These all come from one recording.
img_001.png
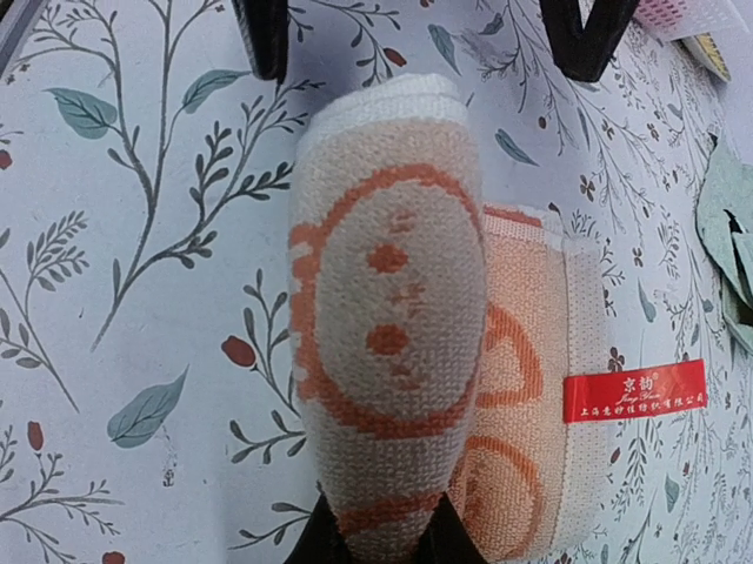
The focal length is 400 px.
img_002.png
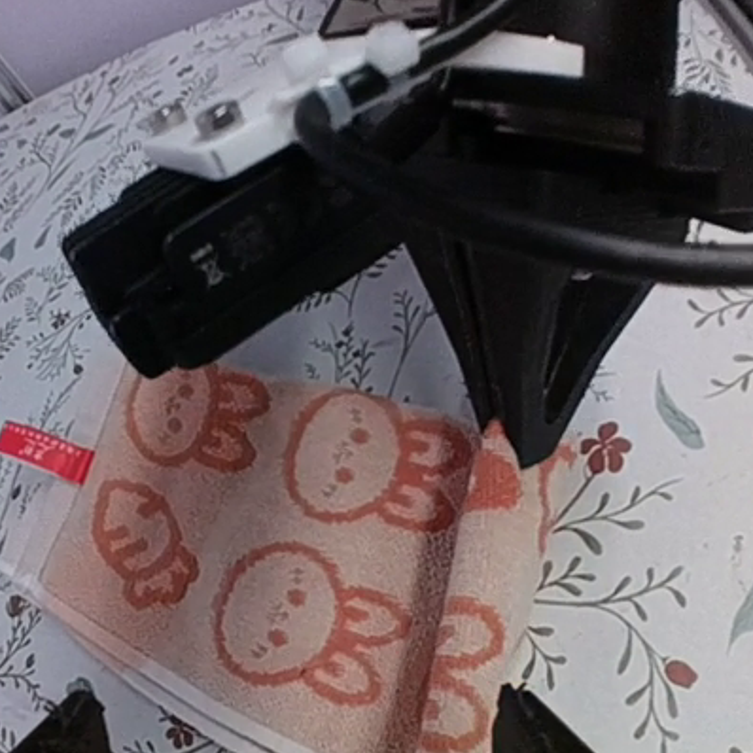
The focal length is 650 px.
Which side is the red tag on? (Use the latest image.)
Left
